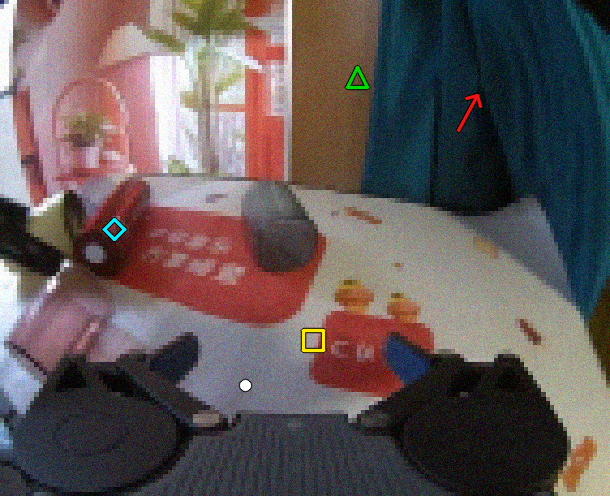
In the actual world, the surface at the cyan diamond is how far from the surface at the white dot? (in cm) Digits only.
22.7
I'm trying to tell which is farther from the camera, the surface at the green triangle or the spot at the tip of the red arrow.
surface at the green triangle
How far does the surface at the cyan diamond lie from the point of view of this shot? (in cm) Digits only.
26.9
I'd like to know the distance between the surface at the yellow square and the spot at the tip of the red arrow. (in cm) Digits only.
38.3
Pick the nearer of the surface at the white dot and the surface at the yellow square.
surface at the white dot
